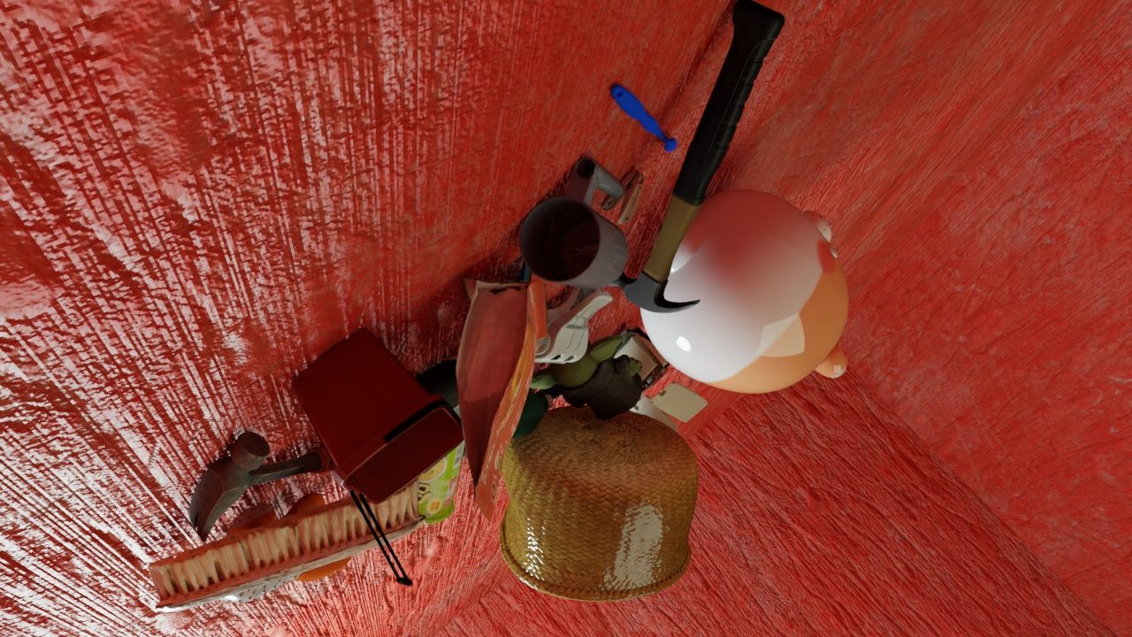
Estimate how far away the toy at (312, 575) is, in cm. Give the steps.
Edges: (224, 598), (350, 559)
Real size parallel to the image plane: about 15.3 cm
Size in the image = sqrt((350 - 224)^2 + (598 - 559)^2) = 132 px
Focal length: about 810 px
Distance = focal length * real size / size in the image = 810 * 15.3 / 132 = 93.9 cm
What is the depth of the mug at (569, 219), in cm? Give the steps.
Edges: (582, 157), (582, 289)
Real size parallel to the image plane: about 13.3 cm
Size in the image = 289 - 157 = 132 px
Distance = focal length * real size / size in the image = 810 * 13.3 / 132 = 81.6 cm
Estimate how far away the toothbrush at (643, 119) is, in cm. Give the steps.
Edges: (612, 85), (675, 149)
Real size parallel to the image plane: about 8.7 cm
Size in the image = sqrt((675 - 612)^2 + (149 - 85)^2) = 90 px
Distance = focal length * real size / size in the image = 810 * 8.7 / 90 = 78.3 cm
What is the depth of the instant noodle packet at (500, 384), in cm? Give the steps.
Edges: (517, 283), (487, 518)
Real size parallel to the image plane: about 24.0 cm
Size in the image = sqrt((517 - 487)^2 + (518 - 283)^2) = 237 px
Distance = focal length * real size / size in the image = 810 * 24.0 / 237 = 82.0 cm
